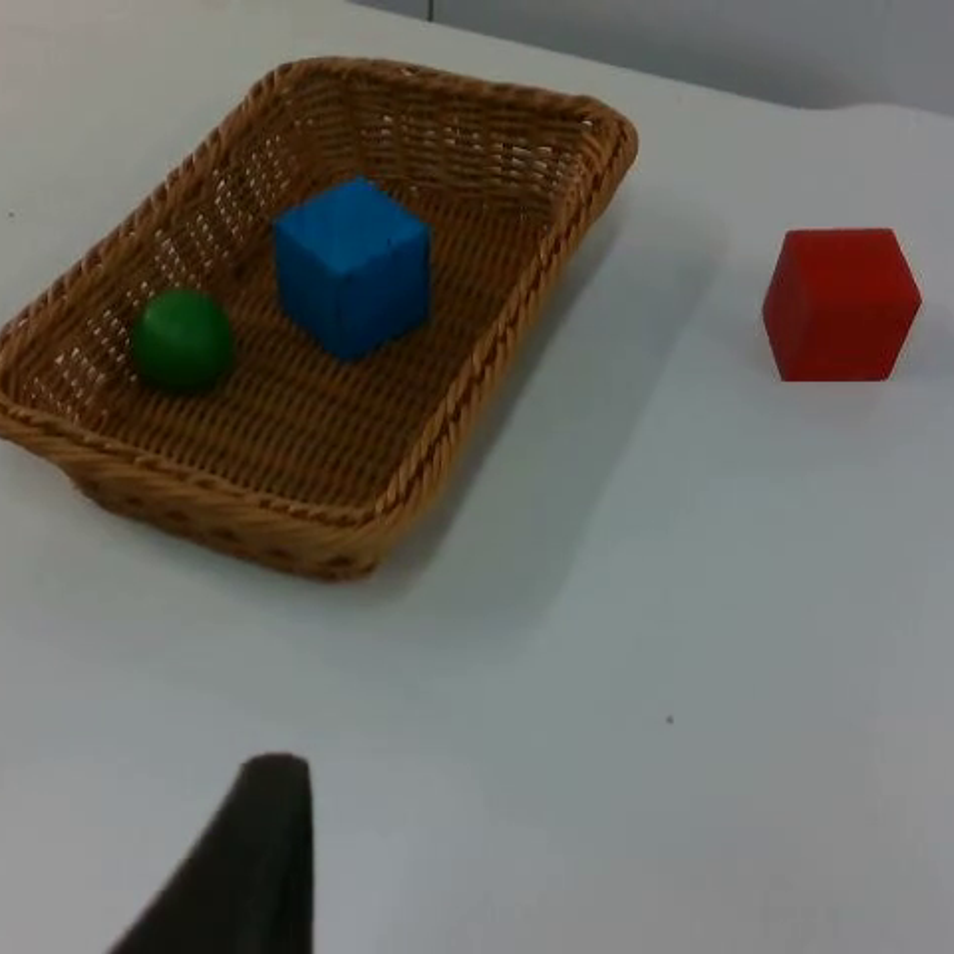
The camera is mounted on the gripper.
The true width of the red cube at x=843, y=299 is 7.0 cm.
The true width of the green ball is 4.4 cm.
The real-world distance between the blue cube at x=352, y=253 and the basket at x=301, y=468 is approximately 9.3 cm.
